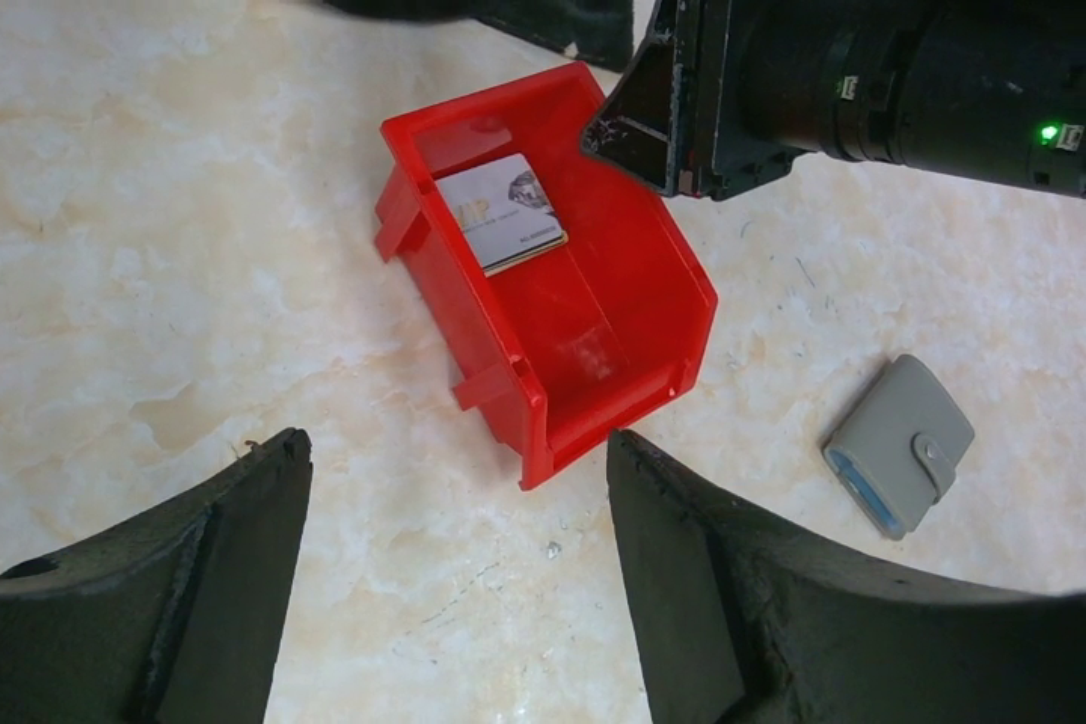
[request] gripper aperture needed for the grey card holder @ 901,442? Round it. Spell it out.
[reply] Eight centimetres
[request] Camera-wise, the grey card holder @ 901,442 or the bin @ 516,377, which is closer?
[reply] The bin
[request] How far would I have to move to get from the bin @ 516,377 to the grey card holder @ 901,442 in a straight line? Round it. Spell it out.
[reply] Thirty-one centimetres
